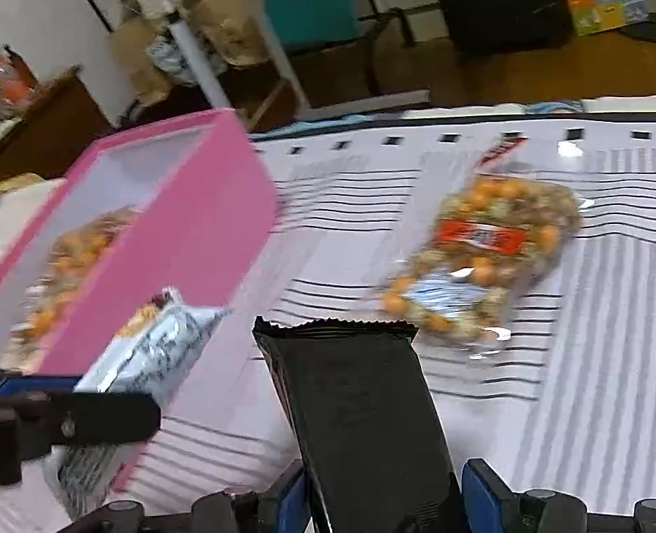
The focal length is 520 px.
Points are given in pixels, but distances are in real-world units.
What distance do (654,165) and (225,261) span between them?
0.331 meters

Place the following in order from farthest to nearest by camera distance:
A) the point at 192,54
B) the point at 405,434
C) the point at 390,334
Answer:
the point at 192,54 → the point at 390,334 → the point at 405,434

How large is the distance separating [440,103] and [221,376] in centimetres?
118.9

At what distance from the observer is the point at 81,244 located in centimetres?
38.8

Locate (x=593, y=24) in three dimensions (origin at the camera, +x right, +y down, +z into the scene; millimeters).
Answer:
(783, -793, 1360)

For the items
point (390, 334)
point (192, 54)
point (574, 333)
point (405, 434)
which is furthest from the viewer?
point (192, 54)

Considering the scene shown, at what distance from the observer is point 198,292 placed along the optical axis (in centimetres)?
37.8

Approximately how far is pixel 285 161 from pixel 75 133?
3.428 feet

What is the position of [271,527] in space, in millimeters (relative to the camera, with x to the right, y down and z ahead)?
(-12, 48, 89)

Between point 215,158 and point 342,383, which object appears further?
point 215,158

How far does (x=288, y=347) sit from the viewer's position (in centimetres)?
14.4

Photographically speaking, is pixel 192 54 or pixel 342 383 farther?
pixel 192 54

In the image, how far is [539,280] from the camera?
0.969 feet

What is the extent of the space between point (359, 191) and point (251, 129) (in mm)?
835

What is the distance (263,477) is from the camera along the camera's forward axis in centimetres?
28.0

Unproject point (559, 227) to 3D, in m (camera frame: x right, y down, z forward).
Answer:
(0.139, -0.027, 0.296)

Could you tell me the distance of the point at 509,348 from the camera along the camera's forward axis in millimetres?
271

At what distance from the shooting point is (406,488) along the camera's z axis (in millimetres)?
118

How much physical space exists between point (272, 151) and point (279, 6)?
102.2 cm

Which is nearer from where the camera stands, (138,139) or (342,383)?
(342,383)

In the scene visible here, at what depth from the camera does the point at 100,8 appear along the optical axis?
1704mm

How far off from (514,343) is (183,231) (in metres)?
0.234

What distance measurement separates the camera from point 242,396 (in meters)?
0.330
